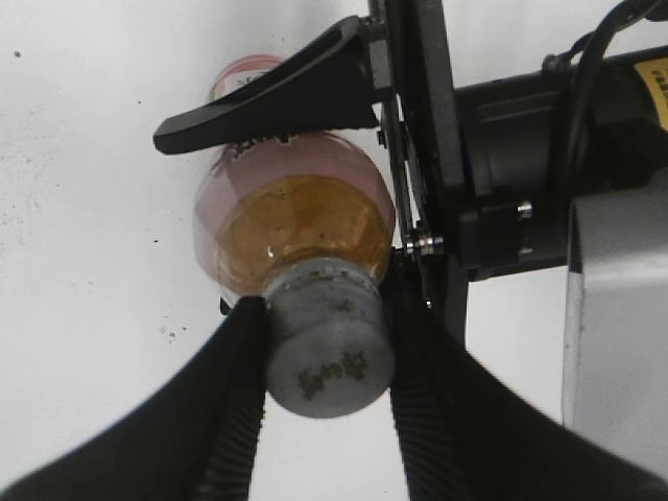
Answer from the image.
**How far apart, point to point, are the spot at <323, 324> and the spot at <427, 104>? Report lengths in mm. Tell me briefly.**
72 mm

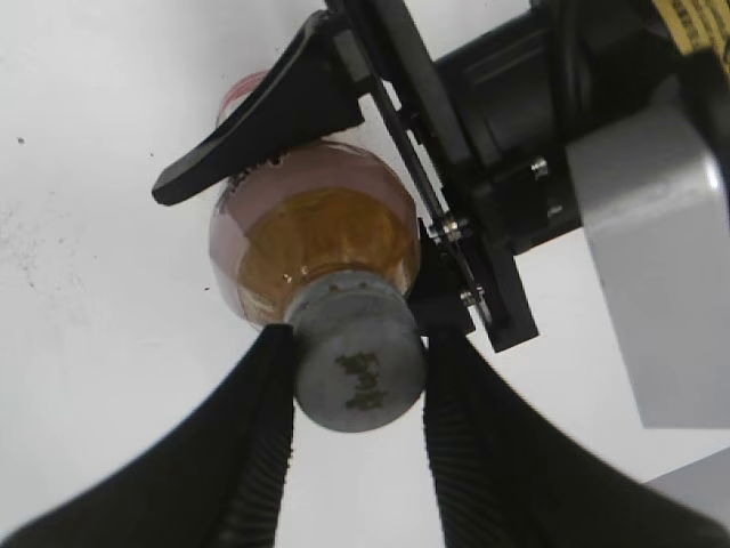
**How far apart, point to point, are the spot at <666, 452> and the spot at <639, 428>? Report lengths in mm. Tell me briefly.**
51 mm

